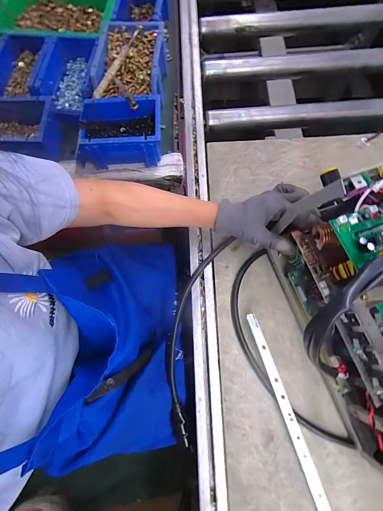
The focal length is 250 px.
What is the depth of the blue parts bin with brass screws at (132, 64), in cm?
50.3
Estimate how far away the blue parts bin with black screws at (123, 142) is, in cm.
46.7
